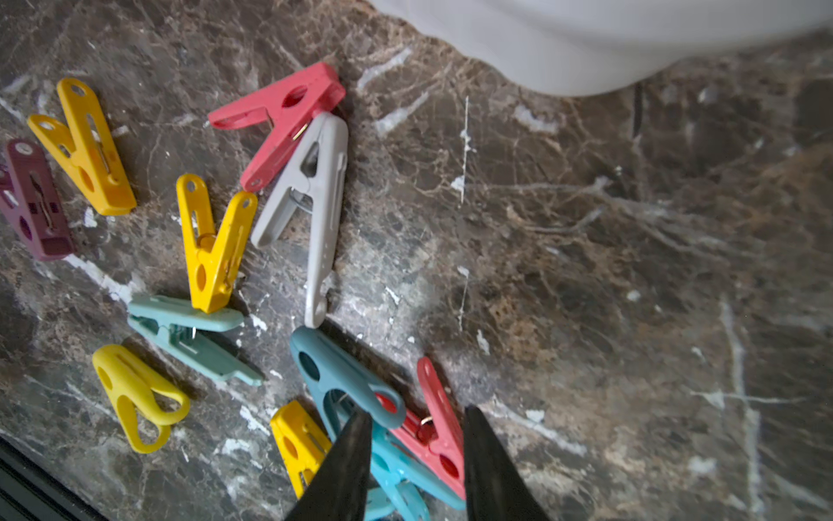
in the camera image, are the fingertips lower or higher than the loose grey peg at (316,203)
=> lower
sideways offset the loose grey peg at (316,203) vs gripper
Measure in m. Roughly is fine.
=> left by 0.04 m
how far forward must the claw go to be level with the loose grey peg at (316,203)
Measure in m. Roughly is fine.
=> roughly 0.04 m
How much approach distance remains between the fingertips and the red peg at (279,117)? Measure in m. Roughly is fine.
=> roughly 0.06 m
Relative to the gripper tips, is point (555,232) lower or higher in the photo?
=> higher
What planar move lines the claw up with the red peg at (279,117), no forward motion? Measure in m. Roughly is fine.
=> left by 0.05 m, up by 0.08 m
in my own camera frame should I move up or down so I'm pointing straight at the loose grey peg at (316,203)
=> up
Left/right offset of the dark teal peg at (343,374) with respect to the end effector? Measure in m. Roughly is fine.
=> left by 0.03 m
